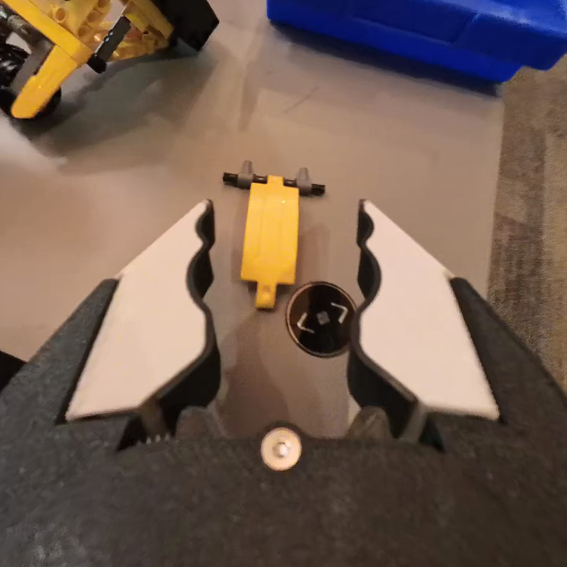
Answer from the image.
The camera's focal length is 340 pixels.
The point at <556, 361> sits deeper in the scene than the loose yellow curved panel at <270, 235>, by 80.8 cm.
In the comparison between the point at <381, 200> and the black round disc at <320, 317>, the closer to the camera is the black round disc at <320, 317>.
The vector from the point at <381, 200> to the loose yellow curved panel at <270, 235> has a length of 7.4 cm.
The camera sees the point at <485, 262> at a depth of 18.0 cm.
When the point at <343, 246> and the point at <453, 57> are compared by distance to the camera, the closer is the point at <343, 246>.
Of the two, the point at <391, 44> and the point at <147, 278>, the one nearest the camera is the point at <147, 278>.
